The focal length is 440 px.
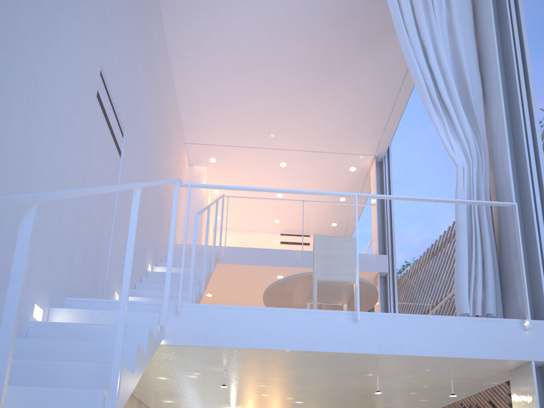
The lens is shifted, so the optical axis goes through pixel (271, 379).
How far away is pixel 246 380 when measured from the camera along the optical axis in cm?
208

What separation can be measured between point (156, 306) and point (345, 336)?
71cm

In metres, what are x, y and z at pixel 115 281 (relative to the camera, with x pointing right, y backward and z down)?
(-0.77, -2.16, -0.49)

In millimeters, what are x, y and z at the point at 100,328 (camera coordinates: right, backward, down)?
(-529, -1350, -160)

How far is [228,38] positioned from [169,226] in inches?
51.9

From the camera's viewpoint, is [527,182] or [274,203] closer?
[527,182]

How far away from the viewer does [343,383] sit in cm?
208

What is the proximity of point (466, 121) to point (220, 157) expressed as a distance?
2.67 meters

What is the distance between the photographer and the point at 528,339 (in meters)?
1.66

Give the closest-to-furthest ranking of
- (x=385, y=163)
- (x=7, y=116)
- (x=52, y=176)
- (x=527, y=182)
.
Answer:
(x=7, y=116) → (x=52, y=176) → (x=527, y=182) → (x=385, y=163)

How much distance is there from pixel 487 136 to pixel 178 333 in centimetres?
171

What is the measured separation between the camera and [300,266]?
12.2 ft

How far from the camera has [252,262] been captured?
371 centimetres

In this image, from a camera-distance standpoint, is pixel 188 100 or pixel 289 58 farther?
pixel 188 100

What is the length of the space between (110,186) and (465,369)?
1.47m

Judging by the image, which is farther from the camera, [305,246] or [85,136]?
[305,246]

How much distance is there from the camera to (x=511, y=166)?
184 centimetres

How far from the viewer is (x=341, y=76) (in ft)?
10.7

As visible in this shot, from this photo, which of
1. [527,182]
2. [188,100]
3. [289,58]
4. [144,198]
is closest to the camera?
[527,182]

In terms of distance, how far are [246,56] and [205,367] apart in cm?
260

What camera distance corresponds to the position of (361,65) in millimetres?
3179

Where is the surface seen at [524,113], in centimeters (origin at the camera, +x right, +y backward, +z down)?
(111, -191, -116)

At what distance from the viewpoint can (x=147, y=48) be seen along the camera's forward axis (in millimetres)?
2575
